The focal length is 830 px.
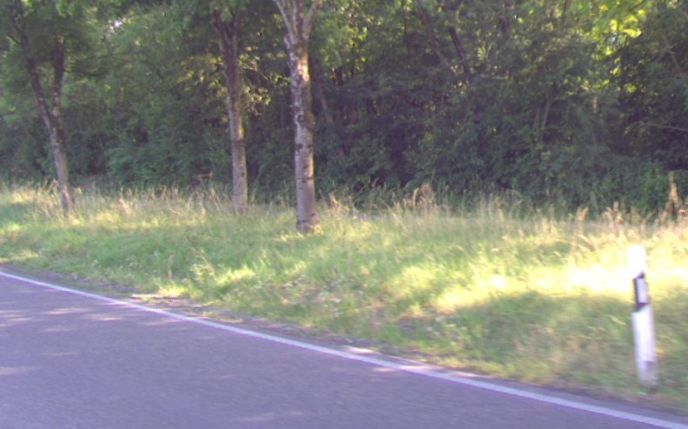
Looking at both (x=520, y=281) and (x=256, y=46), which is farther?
(x=256, y=46)

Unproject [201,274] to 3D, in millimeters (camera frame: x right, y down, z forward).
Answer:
(-2042, 835, 12739)

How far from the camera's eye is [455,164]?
26.7 meters

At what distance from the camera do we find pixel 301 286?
11.2 m

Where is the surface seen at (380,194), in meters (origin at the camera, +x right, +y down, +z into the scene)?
(1.25, -0.62, 26.90)

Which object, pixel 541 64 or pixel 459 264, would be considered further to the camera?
pixel 541 64

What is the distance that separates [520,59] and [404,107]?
604 cm

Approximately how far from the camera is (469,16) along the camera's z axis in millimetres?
29263

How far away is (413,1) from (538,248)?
1752cm

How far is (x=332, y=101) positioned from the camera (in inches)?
1130

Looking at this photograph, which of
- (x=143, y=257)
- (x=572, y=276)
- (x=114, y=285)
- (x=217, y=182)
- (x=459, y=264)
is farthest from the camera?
(x=217, y=182)

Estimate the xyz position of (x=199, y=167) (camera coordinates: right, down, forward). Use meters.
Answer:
(-6.23, -2.06, 38.05)

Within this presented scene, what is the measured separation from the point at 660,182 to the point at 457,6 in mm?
10279

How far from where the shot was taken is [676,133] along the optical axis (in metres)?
26.2

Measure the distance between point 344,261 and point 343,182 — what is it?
56.7 feet

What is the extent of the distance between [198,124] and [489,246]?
24676mm

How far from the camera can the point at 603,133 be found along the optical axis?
79.1ft

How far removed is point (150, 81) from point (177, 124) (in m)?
4.29

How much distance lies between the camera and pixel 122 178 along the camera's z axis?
3979cm

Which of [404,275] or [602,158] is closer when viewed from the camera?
[404,275]

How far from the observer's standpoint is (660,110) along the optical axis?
30.0 meters

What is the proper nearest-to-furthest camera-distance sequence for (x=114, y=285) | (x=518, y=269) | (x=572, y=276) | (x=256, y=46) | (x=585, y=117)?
(x=572, y=276)
(x=518, y=269)
(x=114, y=285)
(x=585, y=117)
(x=256, y=46)

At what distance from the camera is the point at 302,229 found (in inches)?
693
